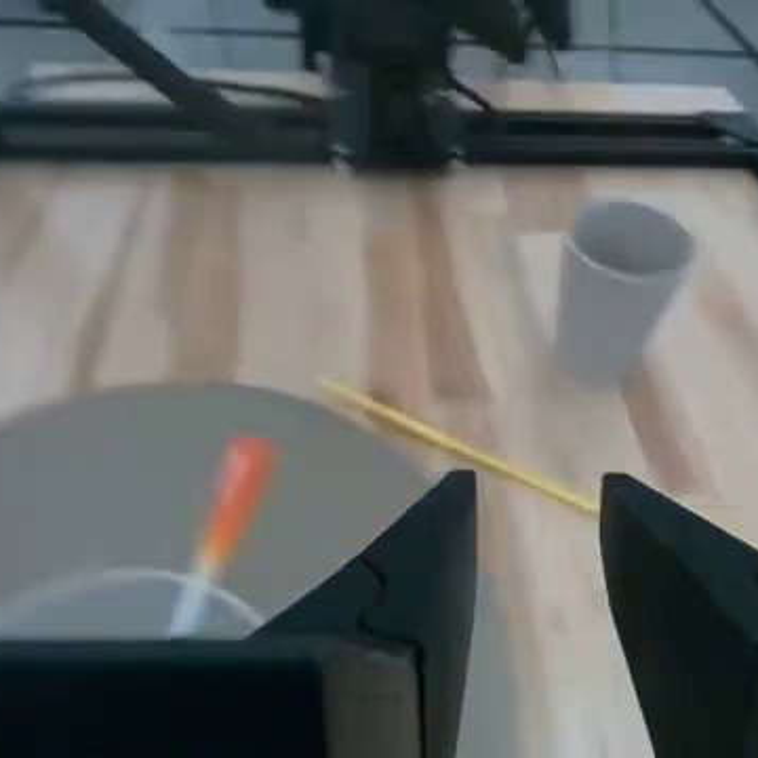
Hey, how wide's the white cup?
Something like 67mm.

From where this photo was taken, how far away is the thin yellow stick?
Depth: 429mm.

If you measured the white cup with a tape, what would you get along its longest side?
121mm end to end.

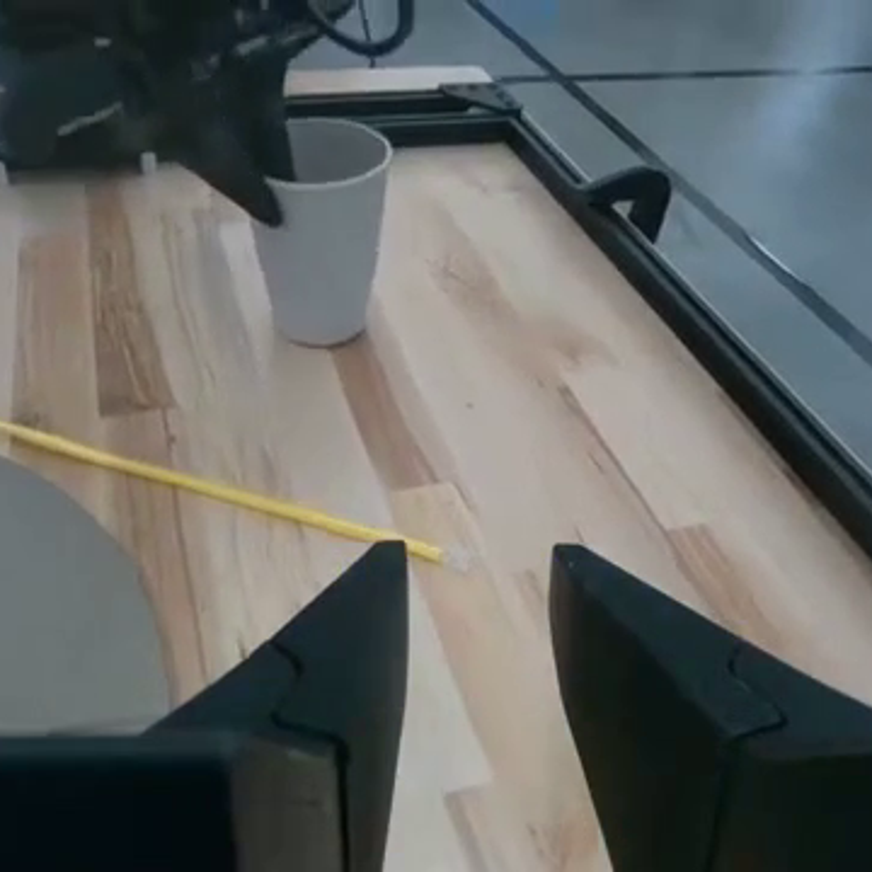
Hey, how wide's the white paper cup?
Something like 56mm.

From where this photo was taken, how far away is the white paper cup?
Depth: 407mm.

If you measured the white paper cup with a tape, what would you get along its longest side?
126mm end to end.

